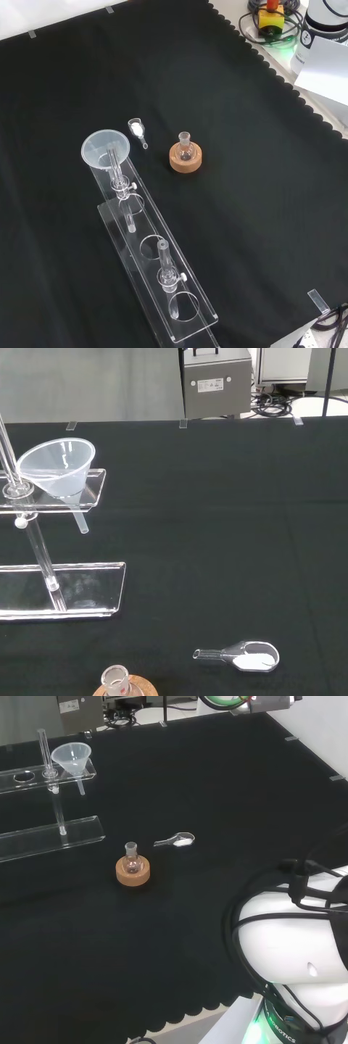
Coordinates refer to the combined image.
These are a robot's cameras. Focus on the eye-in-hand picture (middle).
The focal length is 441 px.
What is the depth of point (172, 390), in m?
1.776
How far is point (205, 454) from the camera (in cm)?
93.9
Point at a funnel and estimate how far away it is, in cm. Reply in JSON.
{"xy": [57, 467], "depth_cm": 52.7}
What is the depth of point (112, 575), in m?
0.668
